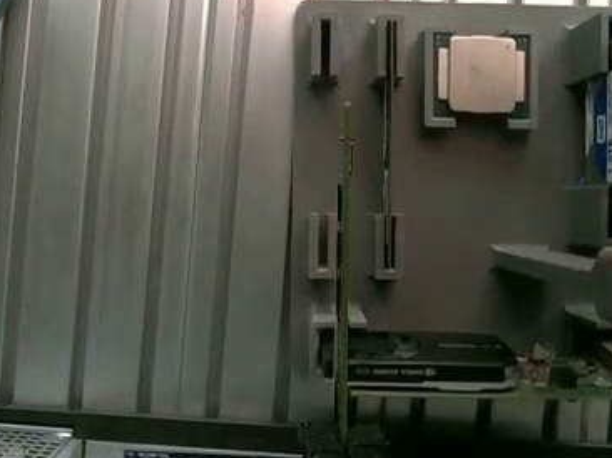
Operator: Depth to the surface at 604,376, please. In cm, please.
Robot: The depth is 33.0 cm.
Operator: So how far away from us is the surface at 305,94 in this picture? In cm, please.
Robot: The depth is 37.7 cm.
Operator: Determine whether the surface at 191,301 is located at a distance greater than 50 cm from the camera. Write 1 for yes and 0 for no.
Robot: 0
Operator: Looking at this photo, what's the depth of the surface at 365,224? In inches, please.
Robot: I'd estimate 14.8 in.
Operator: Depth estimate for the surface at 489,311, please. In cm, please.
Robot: Its depth is about 38.2 cm.
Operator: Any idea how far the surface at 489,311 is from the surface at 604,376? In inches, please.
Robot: It's about 2.9 in.
